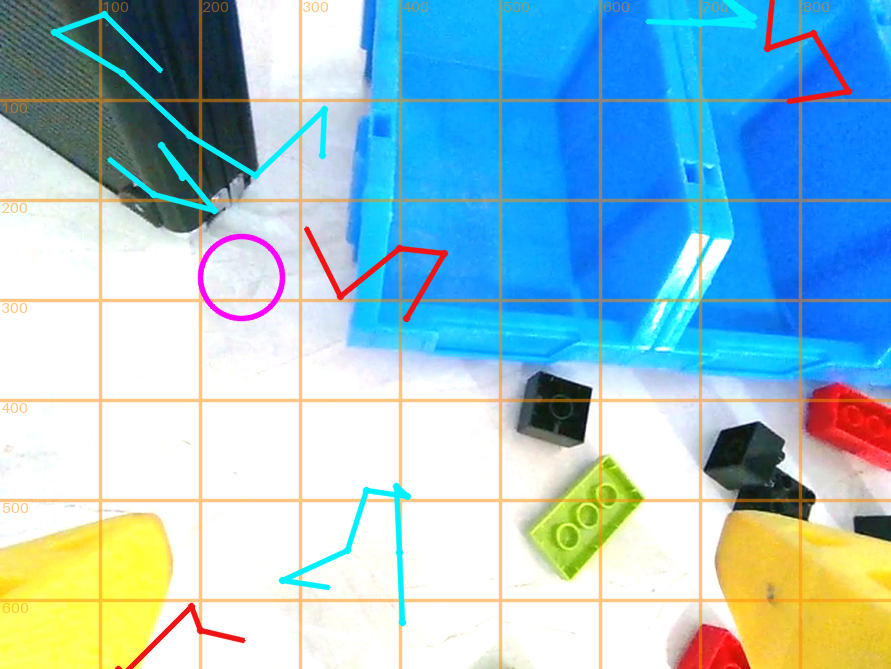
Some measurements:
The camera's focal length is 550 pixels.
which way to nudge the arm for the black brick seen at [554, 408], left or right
right

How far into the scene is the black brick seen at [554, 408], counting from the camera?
0.294 metres

